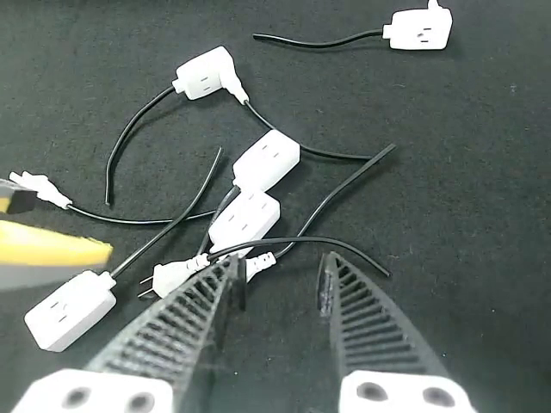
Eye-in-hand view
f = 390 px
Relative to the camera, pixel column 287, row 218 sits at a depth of 284mm.
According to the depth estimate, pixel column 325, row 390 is 229mm from the camera.
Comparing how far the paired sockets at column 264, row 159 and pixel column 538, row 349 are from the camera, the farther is the paired sockets at column 264, row 159.
